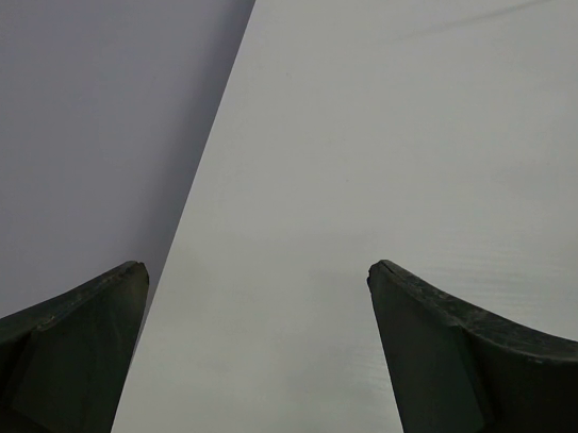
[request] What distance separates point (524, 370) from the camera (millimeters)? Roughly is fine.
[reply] 61
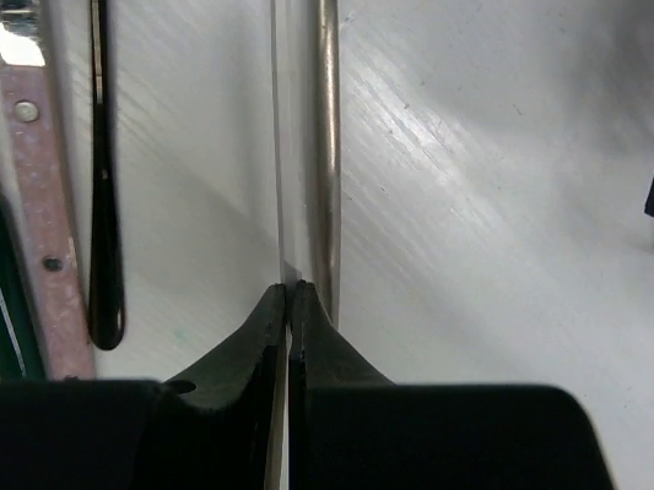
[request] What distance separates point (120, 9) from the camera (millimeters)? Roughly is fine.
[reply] 125
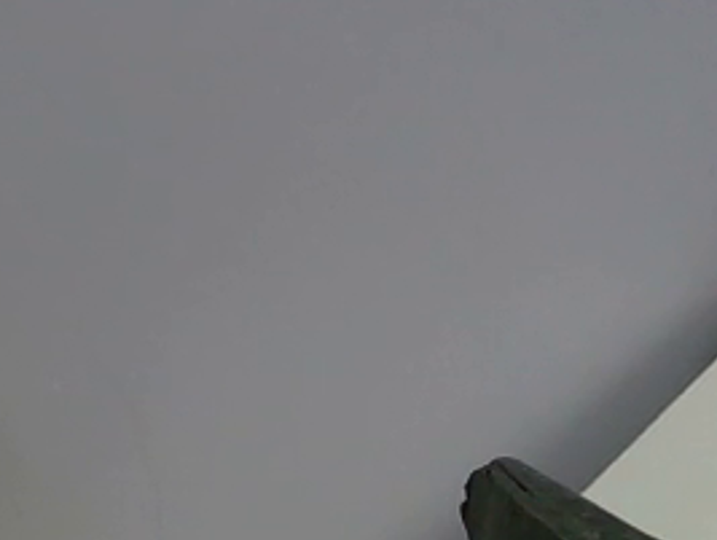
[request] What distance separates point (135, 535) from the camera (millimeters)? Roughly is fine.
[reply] 347
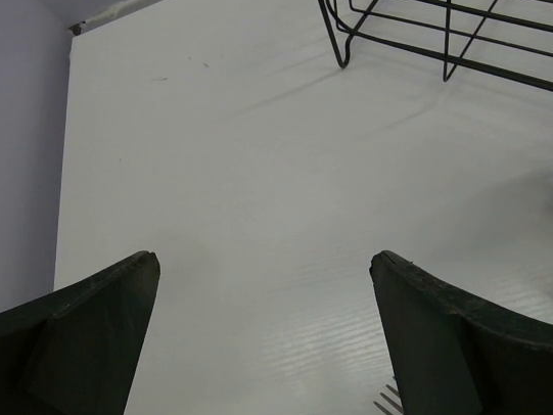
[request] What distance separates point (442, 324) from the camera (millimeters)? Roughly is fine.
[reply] 87
